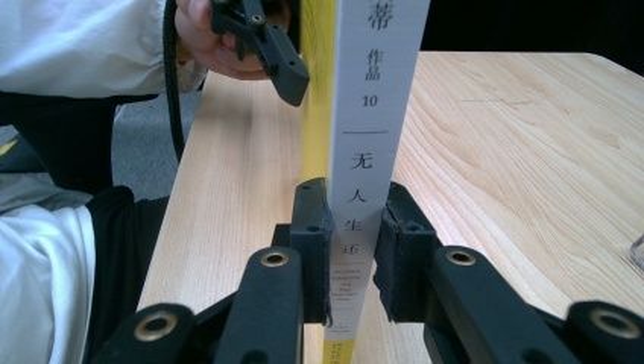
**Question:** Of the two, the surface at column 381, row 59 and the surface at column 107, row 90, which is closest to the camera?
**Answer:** the surface at column 381, row 59

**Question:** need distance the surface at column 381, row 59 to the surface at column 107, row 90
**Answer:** around 35.0 centimetres

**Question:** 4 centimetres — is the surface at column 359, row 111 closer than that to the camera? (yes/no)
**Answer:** no

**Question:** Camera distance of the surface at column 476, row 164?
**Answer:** around 29.2 centimetres

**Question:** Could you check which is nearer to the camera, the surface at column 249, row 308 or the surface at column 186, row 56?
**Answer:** the surface at column 249, row 308

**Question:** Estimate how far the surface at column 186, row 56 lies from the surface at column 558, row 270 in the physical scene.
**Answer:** around 34.0 centimetres

